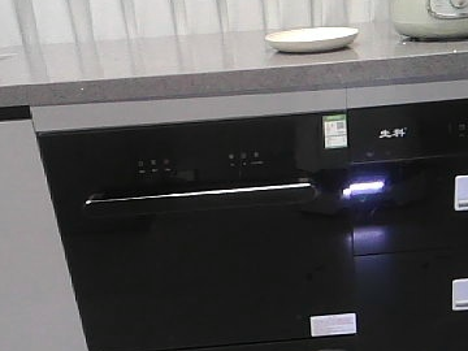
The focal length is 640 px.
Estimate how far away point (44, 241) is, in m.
1.283
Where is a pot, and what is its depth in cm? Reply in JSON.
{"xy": [450, 1], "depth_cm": 123.3}
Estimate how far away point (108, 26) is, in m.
1.743
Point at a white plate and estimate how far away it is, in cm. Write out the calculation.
Pixel: (315, 42)
Edges: (268, 43), (355, 37)
Size in the image = √((355 − 268)² + (43 − 37)²) = 87 px
Physical size ≈ 17.4 cm
Depth = focal length × physical size / size in the image = 640 × 17.4 / 87 = 128.0 cm
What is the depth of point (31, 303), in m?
1.338
